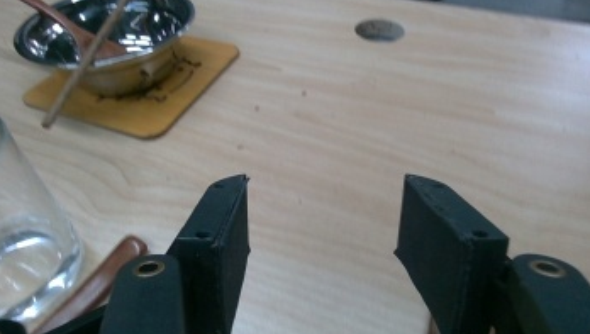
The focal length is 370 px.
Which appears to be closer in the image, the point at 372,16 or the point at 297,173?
the point at 297,173

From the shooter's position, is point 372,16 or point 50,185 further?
point 372,16

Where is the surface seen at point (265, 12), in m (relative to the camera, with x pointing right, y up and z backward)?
(-0.033, 0.170, -0.410)

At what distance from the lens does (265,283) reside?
0.189 m

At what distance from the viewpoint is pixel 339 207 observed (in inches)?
8.75

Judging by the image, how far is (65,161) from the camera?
0.836ft

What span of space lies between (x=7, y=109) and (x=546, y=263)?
1.213 ft

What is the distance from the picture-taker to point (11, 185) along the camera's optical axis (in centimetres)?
14.5

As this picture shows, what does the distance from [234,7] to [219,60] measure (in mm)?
119

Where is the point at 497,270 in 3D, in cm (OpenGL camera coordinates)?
(4.0, -2.0, -7.1)

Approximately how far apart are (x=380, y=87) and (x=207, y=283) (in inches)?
10.51

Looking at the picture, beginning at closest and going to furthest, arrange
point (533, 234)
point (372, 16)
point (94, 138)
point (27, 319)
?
point (27, 319) → point (533, 234) → point (94, 138) → point (372, 16)

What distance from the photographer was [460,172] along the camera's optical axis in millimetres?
241

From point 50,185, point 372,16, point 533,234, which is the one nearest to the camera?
point 533,234

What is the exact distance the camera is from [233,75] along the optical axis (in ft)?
1.065

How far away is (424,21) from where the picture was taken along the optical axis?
38.7 centimetres

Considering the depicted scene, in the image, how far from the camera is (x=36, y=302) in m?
0.178

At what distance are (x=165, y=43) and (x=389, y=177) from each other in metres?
0.183

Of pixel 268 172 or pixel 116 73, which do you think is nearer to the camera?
pixel 268 172

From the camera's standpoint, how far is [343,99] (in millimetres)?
297

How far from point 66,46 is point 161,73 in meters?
0.079

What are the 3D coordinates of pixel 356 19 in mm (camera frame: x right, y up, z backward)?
(65, 155, -393)

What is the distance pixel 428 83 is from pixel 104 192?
26.0 cm
